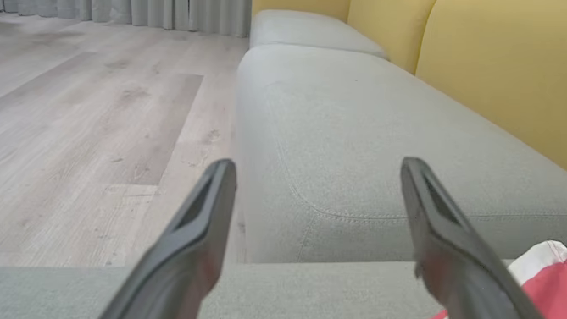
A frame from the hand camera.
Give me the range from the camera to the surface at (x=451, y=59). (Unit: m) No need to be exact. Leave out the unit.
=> 1.29
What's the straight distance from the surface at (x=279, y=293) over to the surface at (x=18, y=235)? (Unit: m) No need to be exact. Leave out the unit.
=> 0.84
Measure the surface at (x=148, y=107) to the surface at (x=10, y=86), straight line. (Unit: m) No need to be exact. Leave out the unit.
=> 0.59
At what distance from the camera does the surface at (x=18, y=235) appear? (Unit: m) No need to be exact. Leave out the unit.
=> 0.95
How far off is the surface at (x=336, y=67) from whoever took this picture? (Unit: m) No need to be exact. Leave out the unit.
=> 1.17
